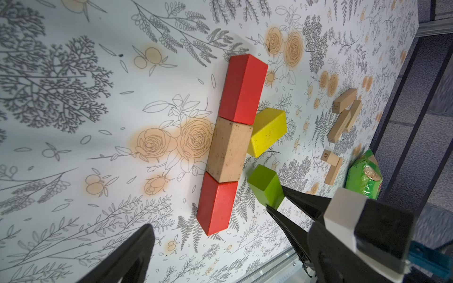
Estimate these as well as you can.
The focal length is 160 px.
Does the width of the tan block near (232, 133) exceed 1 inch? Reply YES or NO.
YES
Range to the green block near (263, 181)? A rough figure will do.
around 8 inches
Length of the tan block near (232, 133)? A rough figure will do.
around 2 inches
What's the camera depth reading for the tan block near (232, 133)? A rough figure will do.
around 6 inches
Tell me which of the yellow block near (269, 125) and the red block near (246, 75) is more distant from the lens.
the yellow block
